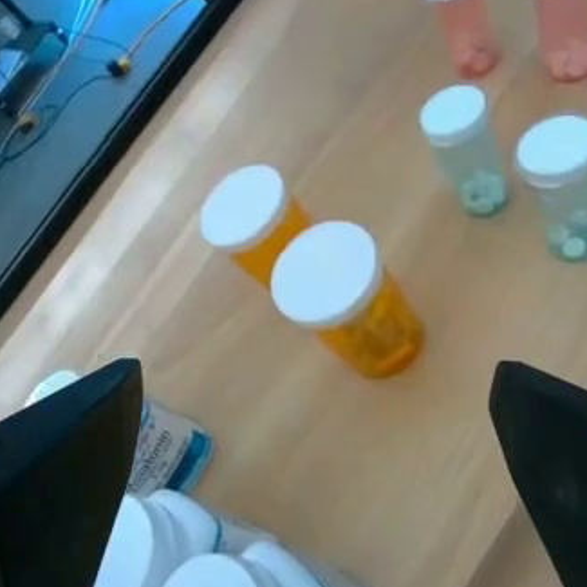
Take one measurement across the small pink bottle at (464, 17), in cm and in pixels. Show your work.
Real size ≈ 2.3 cm
Opposite edges: (442, 24), (487, 10)
Apparent size = √((487 − 442)² + (24 − 10)²) = 47 px
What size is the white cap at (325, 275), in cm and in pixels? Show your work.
Real size ≈ 4.4 cm
Opposite edges: (285, 316), (368, 233)
Apparent size = √((368 − 285)² + (316 − 233)²) = 117 px
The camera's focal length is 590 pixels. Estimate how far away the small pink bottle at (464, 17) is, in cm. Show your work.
Depth = focal length × real size / apparent size = 590 × 2.3 / 47 = 28.9 cm
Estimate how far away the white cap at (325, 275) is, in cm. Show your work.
Depth = focal length × real size / apparent size = 590 × 4.4 / 117 = 22.2 cm
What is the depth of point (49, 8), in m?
3.342
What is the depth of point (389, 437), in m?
0.246
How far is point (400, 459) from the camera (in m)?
0.239
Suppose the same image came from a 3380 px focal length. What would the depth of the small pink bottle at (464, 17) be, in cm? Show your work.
Depth = focal length × real size / apparent size = 3380 × 2.3 / 47 = 165.4 cm
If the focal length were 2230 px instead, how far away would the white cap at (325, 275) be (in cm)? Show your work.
Depth = focal length × real size / apparent size = 2230 × 4.4 / 117 = 83.9 cm
